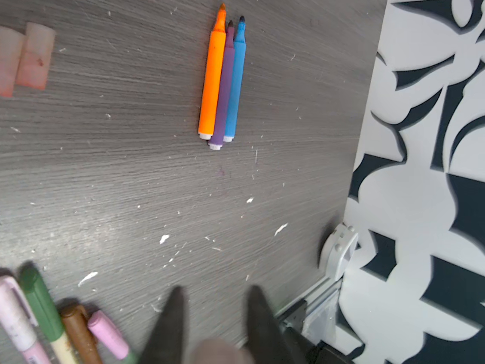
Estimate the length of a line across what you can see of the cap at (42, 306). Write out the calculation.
Actual span ≈ 5.9 cm
Edges: (25, 267), (57, 338)
Span in the image = √((57 - 25)² + (338 - 267)²) = 78 px
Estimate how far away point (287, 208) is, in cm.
46.7
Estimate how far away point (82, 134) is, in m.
0.216
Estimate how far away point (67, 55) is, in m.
0.199
